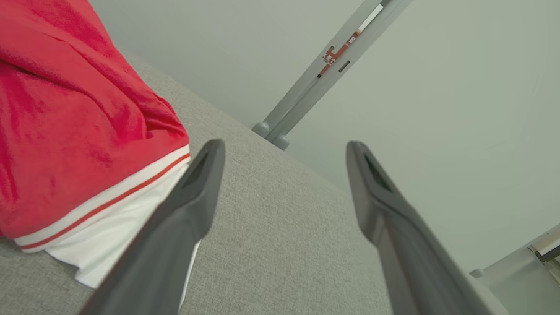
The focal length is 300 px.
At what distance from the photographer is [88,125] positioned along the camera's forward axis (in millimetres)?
192

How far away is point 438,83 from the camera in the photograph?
73.3 centimetres

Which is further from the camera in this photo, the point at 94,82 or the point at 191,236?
the point at 94,82

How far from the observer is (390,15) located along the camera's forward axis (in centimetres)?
64.5

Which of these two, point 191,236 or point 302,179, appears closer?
point 191,236

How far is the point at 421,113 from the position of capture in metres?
0.779

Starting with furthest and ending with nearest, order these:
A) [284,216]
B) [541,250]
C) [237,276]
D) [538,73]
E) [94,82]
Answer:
1. [541,250]
2. [538,73]
3. [284,216]
4. [237,276]
5. [94,82]

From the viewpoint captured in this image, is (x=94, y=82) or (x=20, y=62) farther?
(x=94, y=82)

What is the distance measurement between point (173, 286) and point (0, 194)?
0.143 meters

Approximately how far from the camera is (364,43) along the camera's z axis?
26.71 inches

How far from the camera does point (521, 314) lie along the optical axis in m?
2.144

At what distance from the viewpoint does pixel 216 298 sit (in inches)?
8.92

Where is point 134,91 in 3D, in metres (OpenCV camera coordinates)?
(-0.124, -0.056, 0.250)

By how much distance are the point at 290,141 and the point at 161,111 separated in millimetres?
567

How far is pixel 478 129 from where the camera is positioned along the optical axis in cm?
80.7

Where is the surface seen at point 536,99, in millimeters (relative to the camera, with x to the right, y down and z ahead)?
(657, -148, 761)

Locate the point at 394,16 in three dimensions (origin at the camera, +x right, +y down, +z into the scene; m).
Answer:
(0.253, -0.311, 0.646)

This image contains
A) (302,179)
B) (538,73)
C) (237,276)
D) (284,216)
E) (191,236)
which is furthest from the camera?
(538,73)

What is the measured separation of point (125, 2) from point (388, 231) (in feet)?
2.436

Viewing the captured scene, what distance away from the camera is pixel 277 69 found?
70.8cm

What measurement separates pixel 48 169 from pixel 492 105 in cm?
91.7

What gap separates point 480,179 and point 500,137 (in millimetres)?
144

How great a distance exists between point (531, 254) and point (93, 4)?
4.670m
